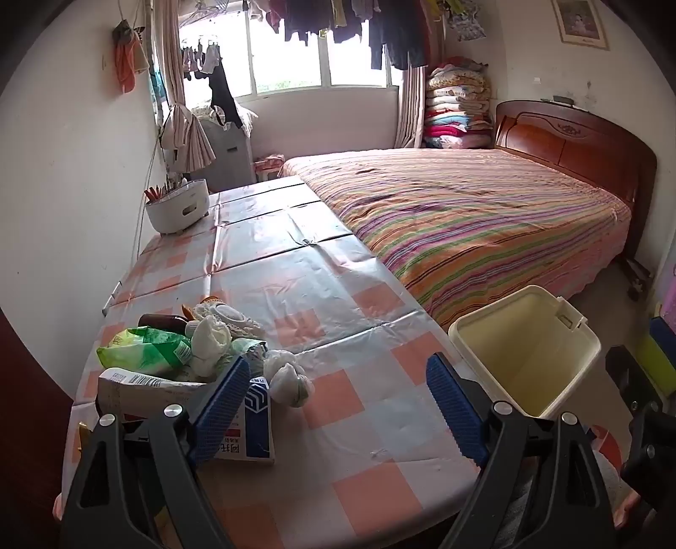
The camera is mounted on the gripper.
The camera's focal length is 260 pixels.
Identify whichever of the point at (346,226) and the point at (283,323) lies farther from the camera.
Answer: the point at (346,226)
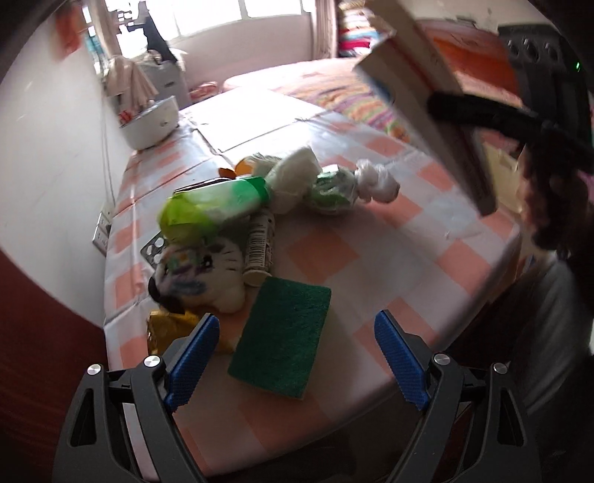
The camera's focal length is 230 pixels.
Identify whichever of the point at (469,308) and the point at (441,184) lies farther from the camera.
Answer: the point at (441,184)
